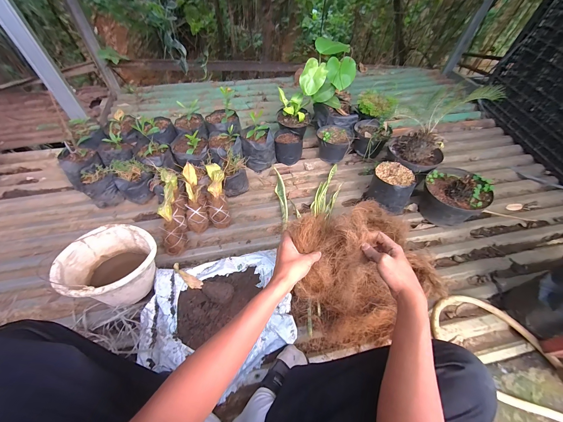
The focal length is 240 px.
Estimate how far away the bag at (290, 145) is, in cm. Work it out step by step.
Opposite edges: (287, 129), (288, 165)
True size ≈ 18.0 cm
Size in the image = √((288 - 287)² + (165 - 129)²) = 36 px
Depth = focal length × true size / size in the image = 240 × 18.0 / 36 = 120.0 cm
